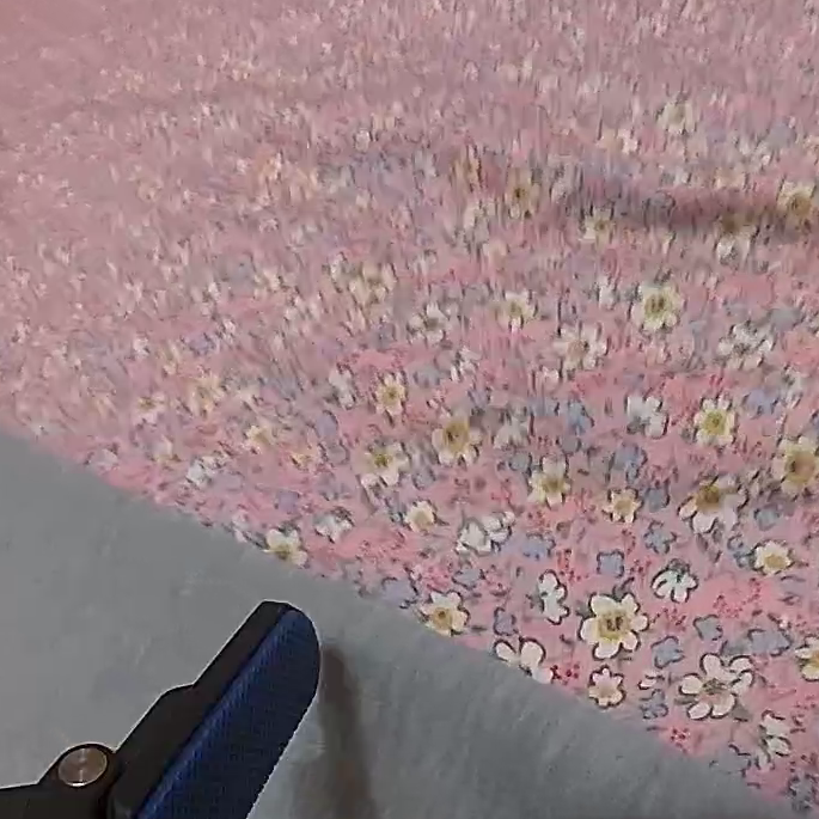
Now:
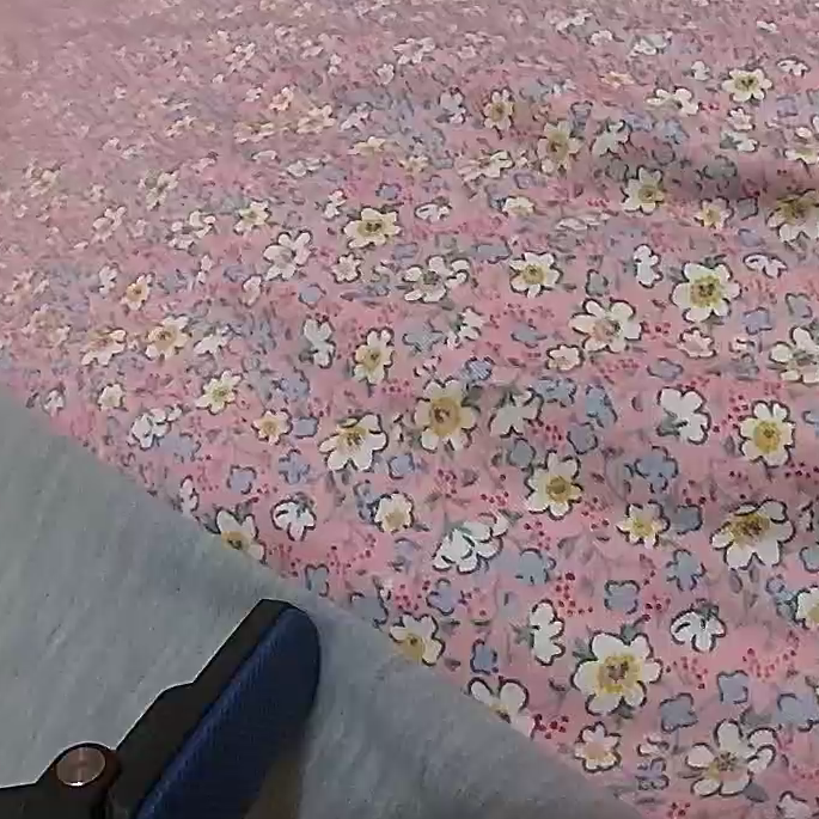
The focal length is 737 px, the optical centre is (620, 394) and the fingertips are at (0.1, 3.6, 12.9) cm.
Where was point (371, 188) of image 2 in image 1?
[366, 247]
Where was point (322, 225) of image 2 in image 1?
[329, 284]
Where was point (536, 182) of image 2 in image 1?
[507, 227]
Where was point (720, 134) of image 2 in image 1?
[658, 170]
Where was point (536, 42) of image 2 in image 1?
[491, 96]
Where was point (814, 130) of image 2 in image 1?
[740, 154]
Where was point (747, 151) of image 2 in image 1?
[682, 183]
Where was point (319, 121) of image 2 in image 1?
[309, 186]
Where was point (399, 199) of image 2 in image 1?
[392, 254]
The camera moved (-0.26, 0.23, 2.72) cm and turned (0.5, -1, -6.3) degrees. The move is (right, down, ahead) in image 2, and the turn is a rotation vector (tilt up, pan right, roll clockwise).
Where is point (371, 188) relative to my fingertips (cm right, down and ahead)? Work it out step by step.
In image 1: (366, 247)
Lens distortion: too large to triangulate
Depth ≈ 14.8 cm
Right of the camera ≈ -5.4 cm
Down from the camera ≈ -4.5 cm
From the fingertips = (right, down, depth) − fingertips = (-5.4, -4.5, 14.8) − (0.1, 3.6, 12.9) = (-5.5, -8.1, 1.9) cm
Is that point where the fingertips would close? no
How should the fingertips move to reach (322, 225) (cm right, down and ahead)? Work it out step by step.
In image 1: (329, 284)
Lens distortion: significant, but it mostly cancels in the depth
Without the rotation = (329, 284) rotated by (-0.5, 1, 6.3) degrees = (357, 261)
Parallax in y = 261 − 225 = 36 px
Pixels from centre = 261 − 394 = -133 px
Depth = (focal length × move down − pixels from centre × move ahead) / parallax = (737 × 0.23 − (-133) × 2.72) / 36 = (169.51 − (-361.76)) / 36 = 531.27 / 36 = 14.8 cm
Right of the camera ≈ -6.5 cm
Down from the camera ≈ -3.7 cm
From the fingertips = (right, down, depth) − fingertips = (-6.5, -3.7, 14.8) − (0.1, 3.6, 12.9) = (-6.6, -7.3, 1.9) cm
Is that point where the fingertips would close? no
